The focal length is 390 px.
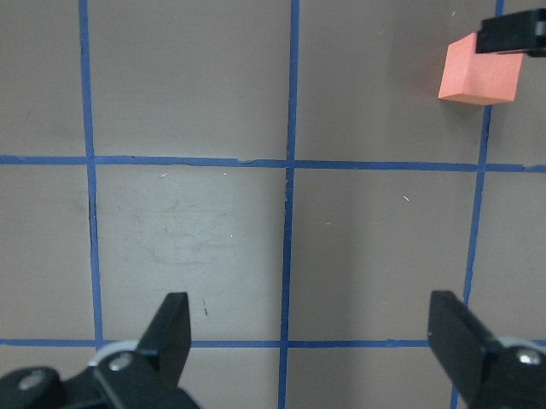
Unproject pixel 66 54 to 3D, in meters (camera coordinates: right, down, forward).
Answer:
(-0.244, -0.174, 0.455)

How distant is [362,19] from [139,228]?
36.9 cm

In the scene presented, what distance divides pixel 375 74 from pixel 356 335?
0.330 m

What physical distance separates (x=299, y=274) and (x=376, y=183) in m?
0.151

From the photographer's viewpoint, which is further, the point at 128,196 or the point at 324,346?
the point at 324,346

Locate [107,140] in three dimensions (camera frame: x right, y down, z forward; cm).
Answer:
(-20.2, -7.6, 47.0)

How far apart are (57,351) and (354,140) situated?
18.00 inches

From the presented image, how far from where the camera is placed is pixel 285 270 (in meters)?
0.499

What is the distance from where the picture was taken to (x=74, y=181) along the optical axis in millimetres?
473

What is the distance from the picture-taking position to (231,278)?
49.7 cm

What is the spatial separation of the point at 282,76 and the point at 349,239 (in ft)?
0.712

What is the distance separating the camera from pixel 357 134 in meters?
0.484

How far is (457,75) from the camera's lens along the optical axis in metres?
0.447

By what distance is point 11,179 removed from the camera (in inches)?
18.46

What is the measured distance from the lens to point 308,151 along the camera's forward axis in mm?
482

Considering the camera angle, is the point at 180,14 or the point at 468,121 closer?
the point at 180,14

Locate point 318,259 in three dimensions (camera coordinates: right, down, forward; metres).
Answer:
(0.053, 0.071, 0.499)

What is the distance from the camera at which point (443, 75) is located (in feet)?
1.575

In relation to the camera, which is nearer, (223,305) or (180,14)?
(180,14)

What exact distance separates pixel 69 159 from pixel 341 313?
38.6 cm

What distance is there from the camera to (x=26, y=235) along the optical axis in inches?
18.81
